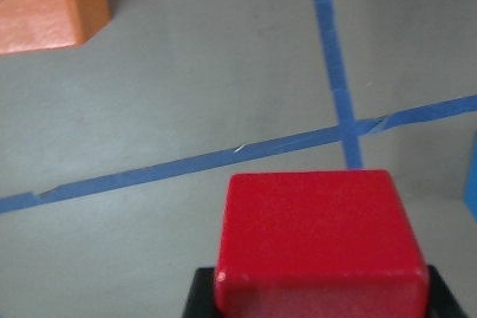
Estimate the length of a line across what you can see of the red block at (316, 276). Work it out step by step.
Real span ≈ 4.7 cm
Edge pixels: (216, 276), (426, 276)
Apparent span = 426 - 216 = 210 px
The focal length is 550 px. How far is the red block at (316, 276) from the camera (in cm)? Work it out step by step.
Depth = focal length · real span / apparent span = 550 · 4.7 / 210 = 12.3 cm
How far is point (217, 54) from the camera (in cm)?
30.0
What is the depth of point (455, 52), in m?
0.303
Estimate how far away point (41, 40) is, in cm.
24.5
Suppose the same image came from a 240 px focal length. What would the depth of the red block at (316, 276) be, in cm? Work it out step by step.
Depth = focal length · real span / apparent span = 240 · 4.7 / 210 = 5.4 cm
